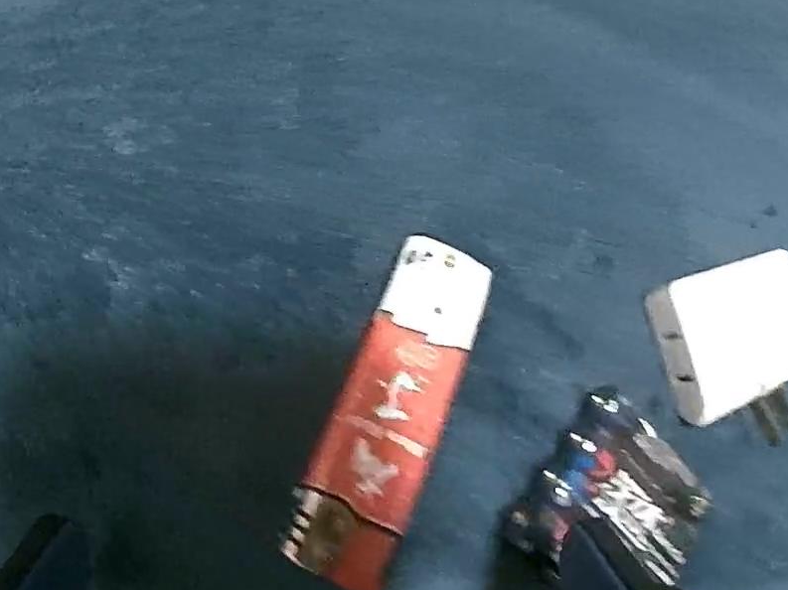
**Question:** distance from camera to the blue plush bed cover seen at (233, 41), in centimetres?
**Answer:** 15.5 cm

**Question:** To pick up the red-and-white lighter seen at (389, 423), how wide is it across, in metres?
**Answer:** 0.023 m

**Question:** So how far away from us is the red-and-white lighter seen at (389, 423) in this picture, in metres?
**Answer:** 0.126 m

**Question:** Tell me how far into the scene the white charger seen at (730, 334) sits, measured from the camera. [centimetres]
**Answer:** 14.7 cm

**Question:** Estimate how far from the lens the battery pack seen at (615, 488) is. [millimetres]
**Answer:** 133 mm

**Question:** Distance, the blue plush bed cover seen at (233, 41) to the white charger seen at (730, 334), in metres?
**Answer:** 0.164 m

